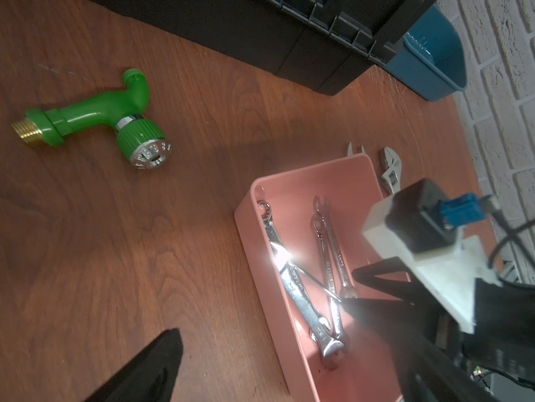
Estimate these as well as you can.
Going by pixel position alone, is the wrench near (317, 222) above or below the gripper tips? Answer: above
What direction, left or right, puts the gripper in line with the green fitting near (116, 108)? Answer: left
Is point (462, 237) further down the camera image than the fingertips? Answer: no
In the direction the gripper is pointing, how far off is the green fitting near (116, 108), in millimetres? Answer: about 146 mm
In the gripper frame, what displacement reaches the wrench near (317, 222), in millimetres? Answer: right by 37 mm, down by 73 mm and forward by 202 mm
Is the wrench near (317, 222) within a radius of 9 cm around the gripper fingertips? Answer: no
